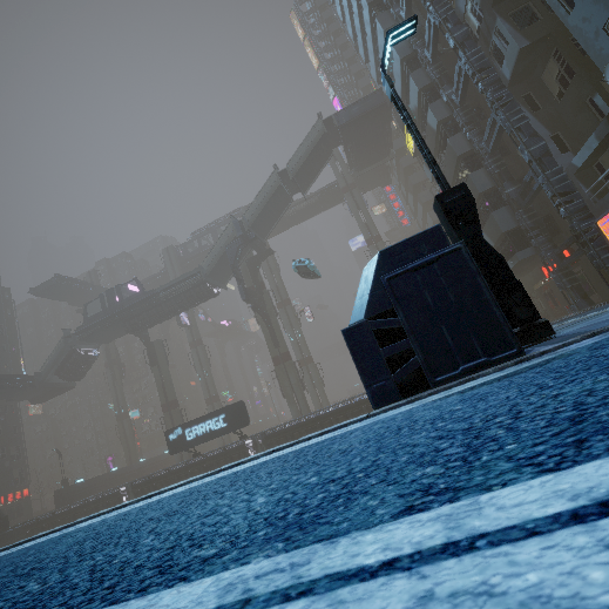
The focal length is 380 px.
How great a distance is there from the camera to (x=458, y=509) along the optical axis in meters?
0.84

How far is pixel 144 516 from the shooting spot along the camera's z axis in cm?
290

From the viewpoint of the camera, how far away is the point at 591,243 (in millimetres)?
17362

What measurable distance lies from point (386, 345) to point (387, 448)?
3.46 m

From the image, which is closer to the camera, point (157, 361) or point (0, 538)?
point (0, 538)

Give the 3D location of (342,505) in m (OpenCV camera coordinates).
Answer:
(0.12, 0.64, 1.21)

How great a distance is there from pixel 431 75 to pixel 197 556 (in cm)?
3073

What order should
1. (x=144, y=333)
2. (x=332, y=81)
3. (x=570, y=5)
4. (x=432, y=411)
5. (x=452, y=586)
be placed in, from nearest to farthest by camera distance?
(x=452, y=586), (x=432, y=411), (x=570, y=5), (x=144, y=333), (x=332, y=81)

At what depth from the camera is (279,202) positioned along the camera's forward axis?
42.5 m

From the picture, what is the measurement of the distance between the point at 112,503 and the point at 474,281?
4007cm

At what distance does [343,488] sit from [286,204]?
4449cm

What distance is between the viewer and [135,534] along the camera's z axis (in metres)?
2.20

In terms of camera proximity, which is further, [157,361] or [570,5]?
[157,361]

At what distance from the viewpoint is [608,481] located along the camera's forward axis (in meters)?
0.72

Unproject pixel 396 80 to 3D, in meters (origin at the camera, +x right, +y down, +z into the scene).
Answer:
(7.48, -18.45, 30.91)

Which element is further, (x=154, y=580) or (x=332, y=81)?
(x=332, y=81)

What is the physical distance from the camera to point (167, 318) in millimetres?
44042

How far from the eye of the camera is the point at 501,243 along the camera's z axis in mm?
25799

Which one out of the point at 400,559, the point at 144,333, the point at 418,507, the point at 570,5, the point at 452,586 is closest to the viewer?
the point at 452,586

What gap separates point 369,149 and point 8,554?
47996 millimetres

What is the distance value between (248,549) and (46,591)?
1.13 meters

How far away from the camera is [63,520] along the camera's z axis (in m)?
35.3

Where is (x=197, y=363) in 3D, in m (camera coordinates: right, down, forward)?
(-16.47, 8.97, 57.22)
